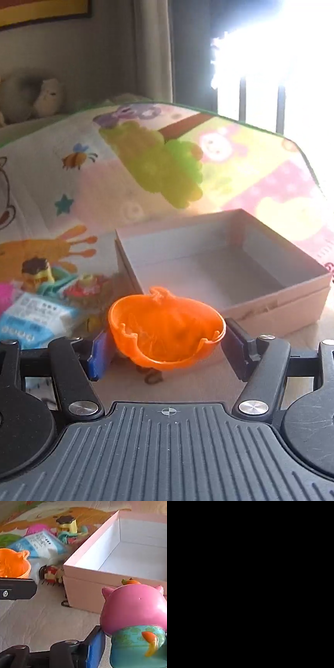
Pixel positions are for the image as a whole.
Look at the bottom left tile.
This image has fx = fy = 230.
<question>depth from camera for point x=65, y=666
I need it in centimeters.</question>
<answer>7.8</answer>
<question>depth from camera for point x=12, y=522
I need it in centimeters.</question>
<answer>63.7</answer>
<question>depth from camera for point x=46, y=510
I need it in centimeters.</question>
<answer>70.9</answer>
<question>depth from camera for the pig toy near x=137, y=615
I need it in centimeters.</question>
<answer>11.6</answer>
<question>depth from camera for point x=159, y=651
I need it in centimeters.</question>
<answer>10.5</answer>
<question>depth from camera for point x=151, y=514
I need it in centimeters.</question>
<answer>39.7</answer>
